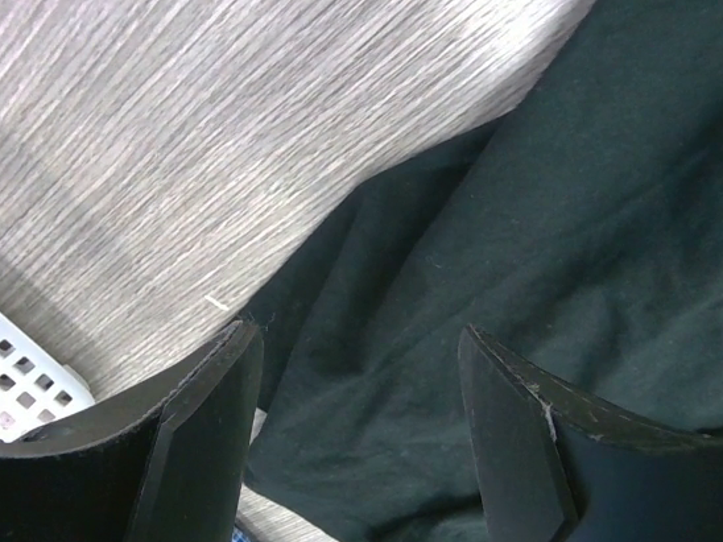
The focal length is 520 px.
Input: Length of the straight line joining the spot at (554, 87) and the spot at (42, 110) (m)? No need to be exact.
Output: 0.18 meters
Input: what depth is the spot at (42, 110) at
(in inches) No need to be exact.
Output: 8 inches
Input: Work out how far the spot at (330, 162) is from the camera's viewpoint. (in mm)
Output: 184 millimeters
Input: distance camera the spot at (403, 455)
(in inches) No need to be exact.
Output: 9 inches
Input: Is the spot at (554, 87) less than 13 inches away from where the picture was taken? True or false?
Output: true
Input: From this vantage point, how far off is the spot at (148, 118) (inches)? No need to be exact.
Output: 7 inches
